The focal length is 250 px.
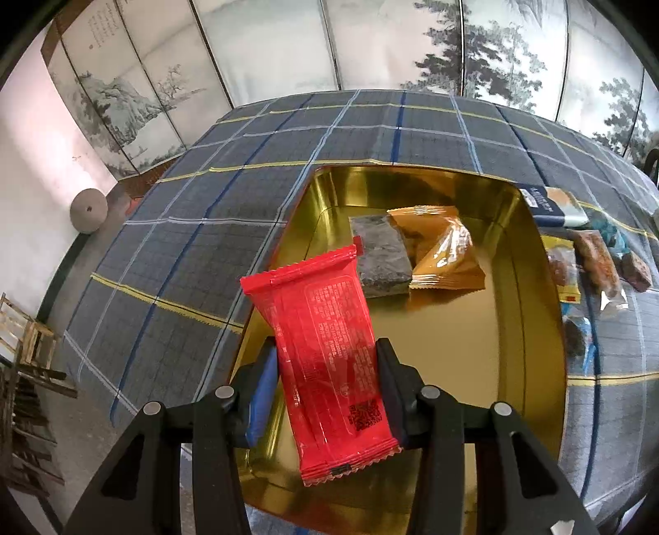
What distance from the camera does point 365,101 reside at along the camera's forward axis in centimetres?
40.7

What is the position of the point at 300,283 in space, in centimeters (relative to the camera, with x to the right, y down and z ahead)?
(-1.4, 0.2, 12.3)

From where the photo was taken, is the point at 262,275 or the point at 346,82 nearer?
the point at 262,275

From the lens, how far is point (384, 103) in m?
0.386

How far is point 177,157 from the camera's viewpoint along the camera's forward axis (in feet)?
4.148

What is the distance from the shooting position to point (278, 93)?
0.874 metres

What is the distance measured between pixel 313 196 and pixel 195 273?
13.9cm

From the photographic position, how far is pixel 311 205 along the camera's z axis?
0.661ft

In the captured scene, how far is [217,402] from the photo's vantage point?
0.221ft

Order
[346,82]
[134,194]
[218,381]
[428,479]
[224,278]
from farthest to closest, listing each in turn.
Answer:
[134,194] → [346,82] → [224,278] → [218,381] → [428,479]

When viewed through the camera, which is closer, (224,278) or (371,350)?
(371,350)

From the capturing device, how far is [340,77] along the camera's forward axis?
2.603 feet

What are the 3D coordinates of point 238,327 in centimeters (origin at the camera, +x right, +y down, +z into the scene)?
(-7.1, 3.8, 18.9)

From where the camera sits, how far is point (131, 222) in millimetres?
329

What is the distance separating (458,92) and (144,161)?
6.104 ft

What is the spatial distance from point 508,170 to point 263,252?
1.012 feet

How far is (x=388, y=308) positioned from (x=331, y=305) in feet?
0.231
